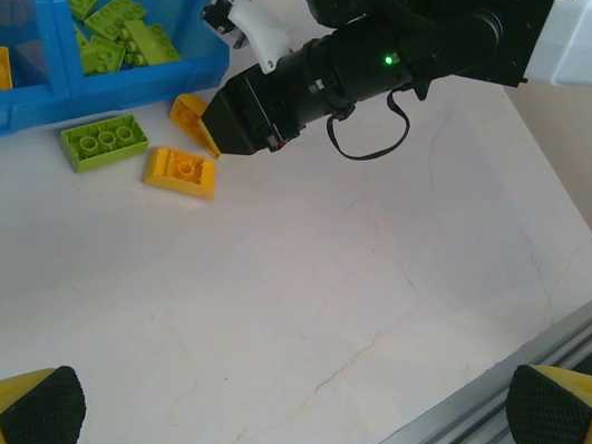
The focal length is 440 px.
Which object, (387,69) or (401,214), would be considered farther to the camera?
(401,214)

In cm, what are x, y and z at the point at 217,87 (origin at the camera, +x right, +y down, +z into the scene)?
(-8.4, -14.4, 46.9)

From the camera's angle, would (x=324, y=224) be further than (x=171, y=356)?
Yes

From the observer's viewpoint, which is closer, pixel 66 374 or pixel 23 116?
pixel 66 374

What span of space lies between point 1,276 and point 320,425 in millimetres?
274

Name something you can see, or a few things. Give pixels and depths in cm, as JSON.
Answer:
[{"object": "loose lime green brick", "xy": [104, 141], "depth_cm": 37.0}]

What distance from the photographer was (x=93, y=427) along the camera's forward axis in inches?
11.48

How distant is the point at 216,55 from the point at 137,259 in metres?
0.20

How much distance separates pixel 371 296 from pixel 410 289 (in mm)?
56

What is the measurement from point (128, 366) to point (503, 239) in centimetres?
50.0

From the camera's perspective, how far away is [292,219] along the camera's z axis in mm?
446

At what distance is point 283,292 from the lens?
1.331ft

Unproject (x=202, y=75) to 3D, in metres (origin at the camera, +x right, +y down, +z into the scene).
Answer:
(-0.087, -0.135, 0.403)

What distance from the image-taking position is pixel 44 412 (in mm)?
80

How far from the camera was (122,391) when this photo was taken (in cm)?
30.9

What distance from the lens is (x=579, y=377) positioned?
8.2 centimetres

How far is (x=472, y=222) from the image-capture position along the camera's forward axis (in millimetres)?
582

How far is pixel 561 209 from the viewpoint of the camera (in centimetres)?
70.7
